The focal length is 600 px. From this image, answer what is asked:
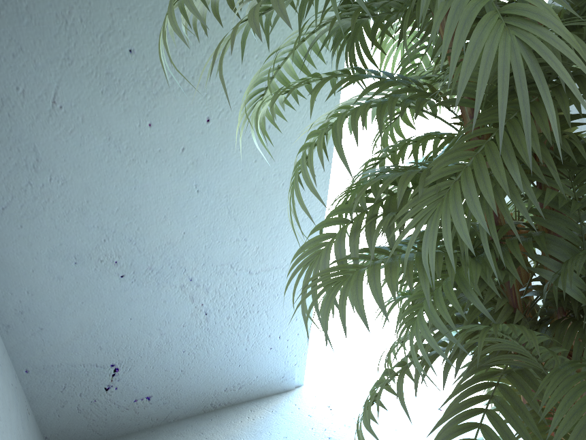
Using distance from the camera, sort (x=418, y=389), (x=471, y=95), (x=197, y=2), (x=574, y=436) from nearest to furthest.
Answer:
1. (x=574, y=436)
2. (x=471, y=95)
3. (x=197, y=2)
4. (x=418, y=389)

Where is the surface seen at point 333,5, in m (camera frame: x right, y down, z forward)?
(0.05, -0.26, 0.74)

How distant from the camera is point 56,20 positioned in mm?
1391

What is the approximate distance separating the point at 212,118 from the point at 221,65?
1.07m

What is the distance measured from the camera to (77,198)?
5.71 ft

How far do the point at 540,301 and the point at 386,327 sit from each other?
2.78 feet

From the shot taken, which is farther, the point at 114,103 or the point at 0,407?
the point at 0,407

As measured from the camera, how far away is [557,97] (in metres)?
0.77

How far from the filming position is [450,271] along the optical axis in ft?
2.56

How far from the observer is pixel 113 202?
70.5 inches

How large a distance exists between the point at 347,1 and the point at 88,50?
76 cm

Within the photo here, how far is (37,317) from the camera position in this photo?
1997 mm

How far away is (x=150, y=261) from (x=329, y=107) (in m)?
0.77

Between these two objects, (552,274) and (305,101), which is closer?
(552,274)

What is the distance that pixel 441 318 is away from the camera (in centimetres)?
102

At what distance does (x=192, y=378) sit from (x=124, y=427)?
0.38 metres

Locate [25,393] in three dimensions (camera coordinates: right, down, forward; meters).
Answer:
(-0.97, 0.63, 2.23)

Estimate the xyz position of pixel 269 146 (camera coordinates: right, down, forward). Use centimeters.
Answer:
(-7, -23, 184)

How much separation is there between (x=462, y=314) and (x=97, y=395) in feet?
6.42

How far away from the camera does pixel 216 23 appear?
153 centimetres

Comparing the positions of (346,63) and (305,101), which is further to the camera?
(305,101)

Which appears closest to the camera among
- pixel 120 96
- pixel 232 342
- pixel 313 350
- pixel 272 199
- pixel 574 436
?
pixel 574 436

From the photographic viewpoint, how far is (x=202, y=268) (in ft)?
6.90
